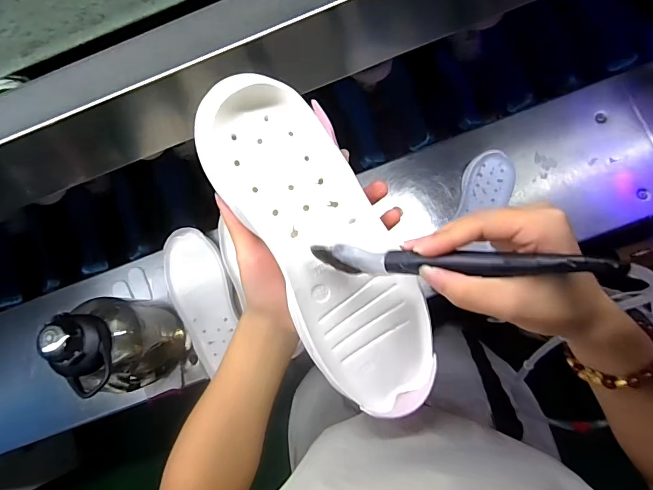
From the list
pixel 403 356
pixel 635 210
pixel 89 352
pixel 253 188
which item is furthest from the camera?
pixel 635 210

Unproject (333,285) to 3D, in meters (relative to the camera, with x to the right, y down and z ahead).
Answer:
(0.005, 0.030, 0.308)

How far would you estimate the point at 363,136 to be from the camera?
0.736 meters

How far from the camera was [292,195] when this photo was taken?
0.293 metres

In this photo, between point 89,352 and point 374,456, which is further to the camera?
point 89,352

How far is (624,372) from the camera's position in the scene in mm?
248

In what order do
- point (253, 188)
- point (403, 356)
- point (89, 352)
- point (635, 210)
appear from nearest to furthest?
point (253, 188) < point (403, 356) < point (89, 352) < point (635, 210)

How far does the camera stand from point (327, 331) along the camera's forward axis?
0.309 metres

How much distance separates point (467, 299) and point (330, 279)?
11.0 centimetres

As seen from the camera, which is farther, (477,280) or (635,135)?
(635,135)

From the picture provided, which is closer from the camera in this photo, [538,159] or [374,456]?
[374,456]

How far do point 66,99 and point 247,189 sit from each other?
0.512 ft

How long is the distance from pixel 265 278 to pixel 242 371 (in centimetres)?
7.8

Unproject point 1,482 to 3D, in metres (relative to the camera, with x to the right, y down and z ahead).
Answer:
(-0.705, 0.516, 0.893)

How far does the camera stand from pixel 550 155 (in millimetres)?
652

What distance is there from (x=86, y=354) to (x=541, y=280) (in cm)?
47.3

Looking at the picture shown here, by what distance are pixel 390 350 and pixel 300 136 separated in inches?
6.94

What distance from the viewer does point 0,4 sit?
1.042 feet

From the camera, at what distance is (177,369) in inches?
24.90

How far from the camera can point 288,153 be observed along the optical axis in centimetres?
29.1

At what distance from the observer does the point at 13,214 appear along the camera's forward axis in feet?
2.206

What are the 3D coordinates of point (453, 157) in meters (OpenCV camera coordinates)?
(0.206, -0.142, 0.667)
